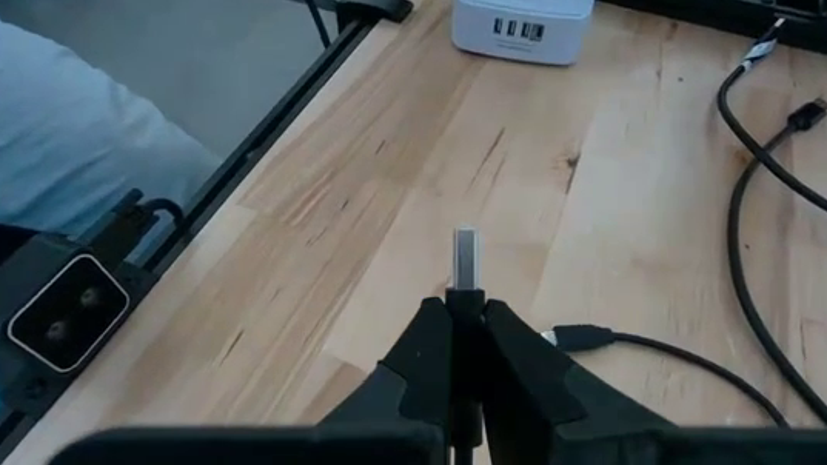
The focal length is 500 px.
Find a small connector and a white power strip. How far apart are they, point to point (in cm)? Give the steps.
Small connector: at (809, 116), depth ~ 34.3 cm
White power strip: at (524, 2), depth ~ 35.3 cm
Offset in the image plane ~ 21.1 cm
Depth offset = 35.3 - 34.3 = 1.0 cm
Distance = sqrt(offset in the image plane**2 + depth offset**2) = sqrt(21.1**2 + 1.0**2) = 21.1 cm
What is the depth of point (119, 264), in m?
0.235
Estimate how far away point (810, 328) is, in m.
0.256
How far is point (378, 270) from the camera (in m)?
0.269
